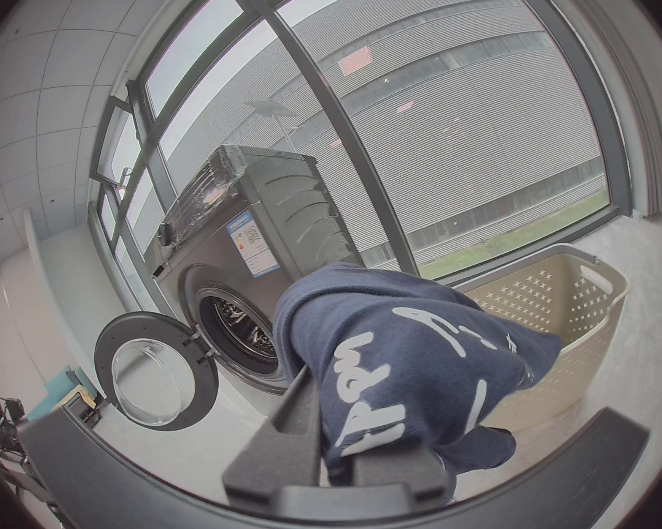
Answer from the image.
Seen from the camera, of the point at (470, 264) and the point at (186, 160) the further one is the point at (186, 160).
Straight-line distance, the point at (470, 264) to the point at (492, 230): 0.221 meters.
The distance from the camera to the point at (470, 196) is 0.822 meters.
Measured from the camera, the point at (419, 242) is 1.001 meters away.
